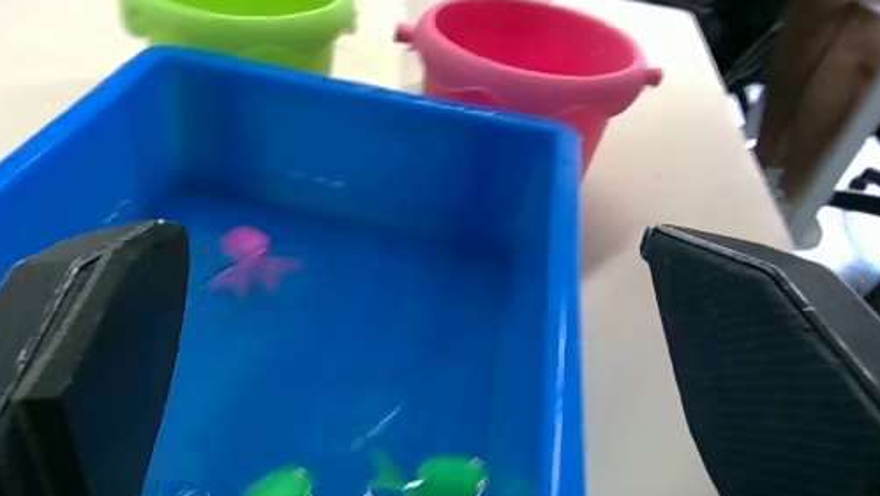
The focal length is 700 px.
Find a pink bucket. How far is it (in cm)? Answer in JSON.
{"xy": [549, 48], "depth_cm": 38.1}
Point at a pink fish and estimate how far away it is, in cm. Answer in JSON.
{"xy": [244, 246], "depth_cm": 31.2}
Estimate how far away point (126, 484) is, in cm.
7.3
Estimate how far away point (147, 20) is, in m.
0.315
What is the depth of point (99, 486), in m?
0.065
